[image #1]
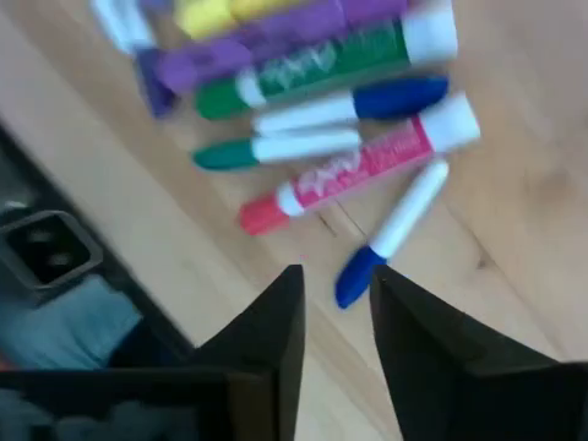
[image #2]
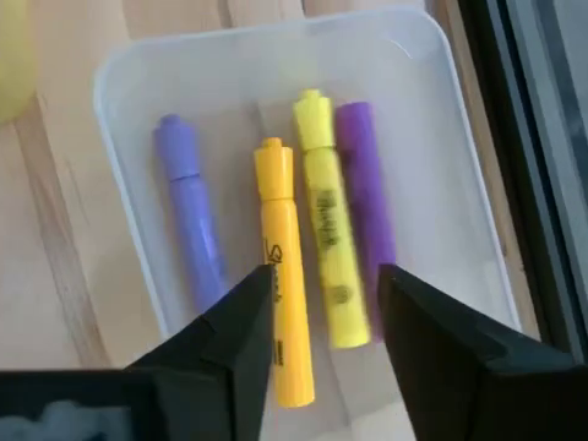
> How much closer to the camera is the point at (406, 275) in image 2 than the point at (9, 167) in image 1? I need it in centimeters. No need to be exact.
17
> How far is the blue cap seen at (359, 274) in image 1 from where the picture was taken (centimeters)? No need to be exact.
20
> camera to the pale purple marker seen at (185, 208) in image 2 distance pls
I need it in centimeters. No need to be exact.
18
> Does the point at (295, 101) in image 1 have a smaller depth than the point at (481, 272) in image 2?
yes
